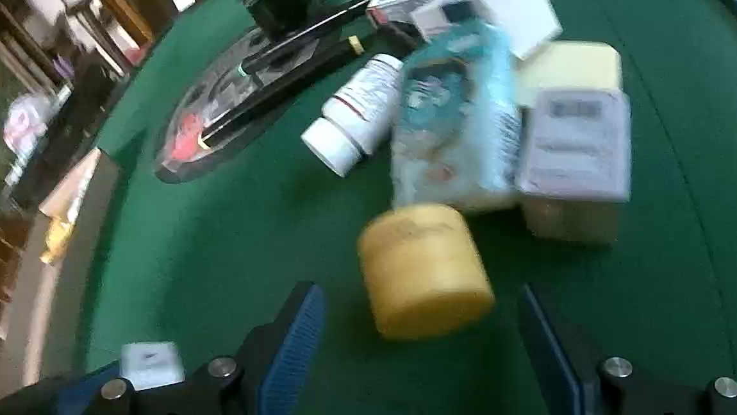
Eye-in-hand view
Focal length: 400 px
Work out how far the pale yellow flat box @ (573, 68) is from the squat yellow round plastic jar @ (425, 280). Roughly is fine. Reply in plain English.
Answer:
About 11cm, straight-line.
In the real world, how wide is the squat yellow round plastic jar? Roughly is fine. Reply in plain English.
Answer:
It's about 4cm across.
Guess how far the pale yellow flat box is from the lens. Roughly is fine. Reply in plain English.
Answer:
About 15cm from the camera.
Which is the closer of the two, the teal printed soft pouch or the grey-white barcoded carton? Reply in plain English.
Answer:
The grey-white barcoded carton is in front.
Depth of the squat yellow round plastic jar from the viewer? Roughly is fine. Reply in plain English.
Answer:
It's about 11cm away.
